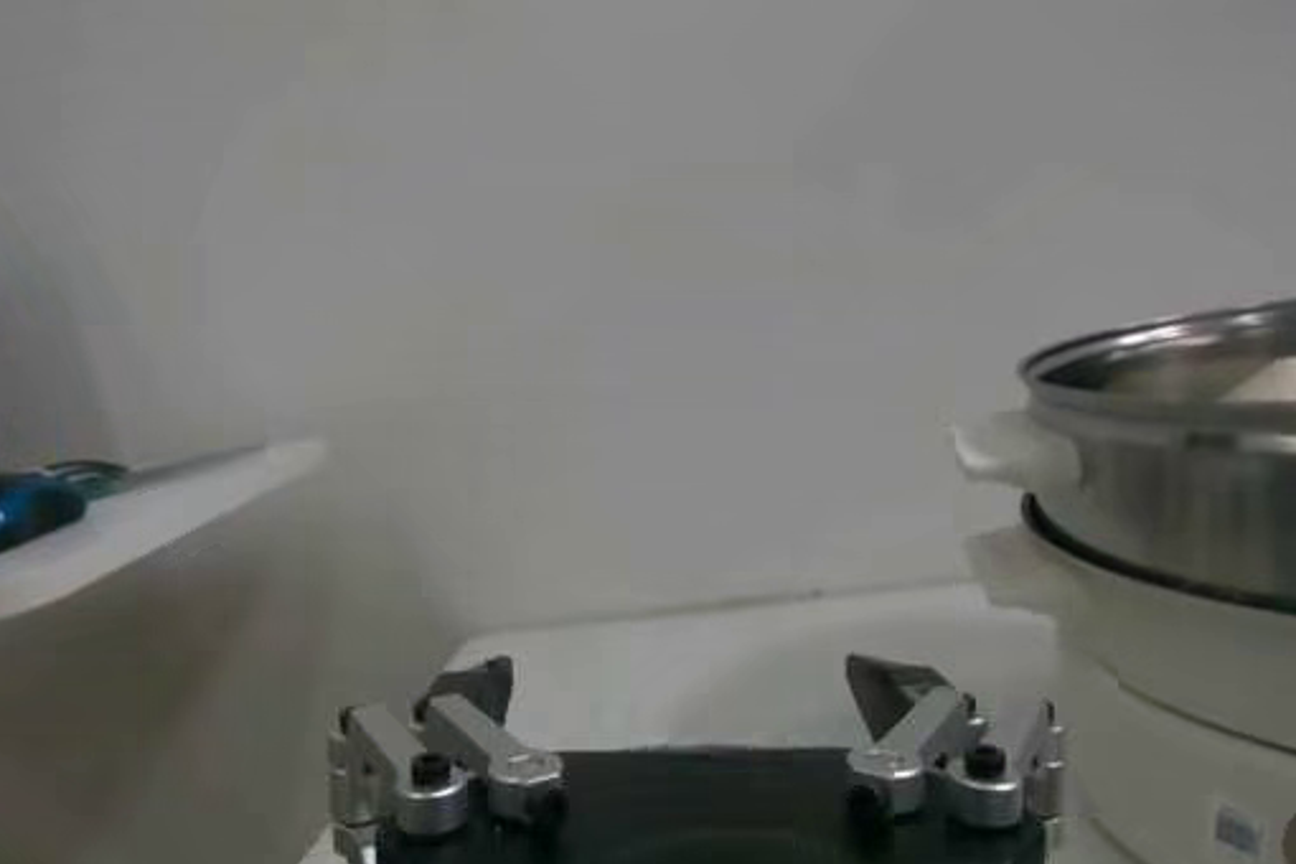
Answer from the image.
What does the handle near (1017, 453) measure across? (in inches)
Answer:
Probably around 2.0 inches.
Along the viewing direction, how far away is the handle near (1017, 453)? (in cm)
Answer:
Roughly 36.5 centimeters from the viewpoint.
